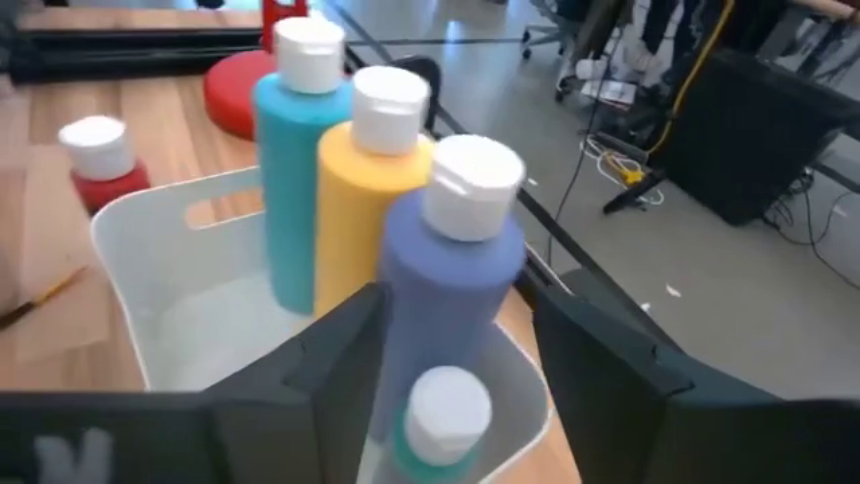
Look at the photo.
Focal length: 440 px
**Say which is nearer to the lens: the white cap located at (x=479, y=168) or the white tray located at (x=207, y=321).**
the white cap

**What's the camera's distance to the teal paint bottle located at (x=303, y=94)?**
7.3 inches

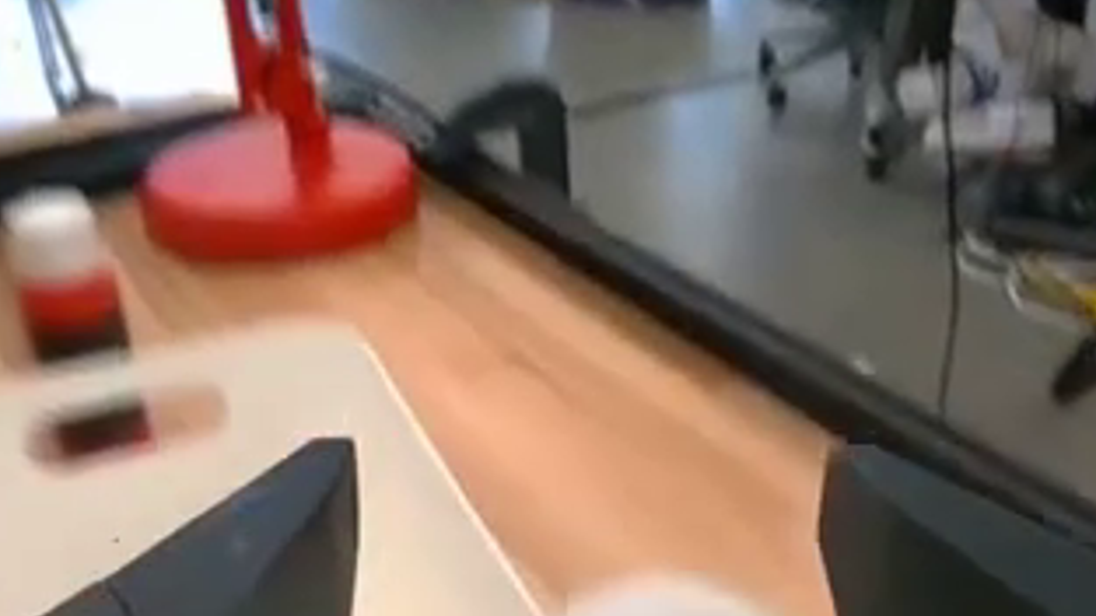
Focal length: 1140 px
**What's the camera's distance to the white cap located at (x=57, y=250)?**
14.7 inches

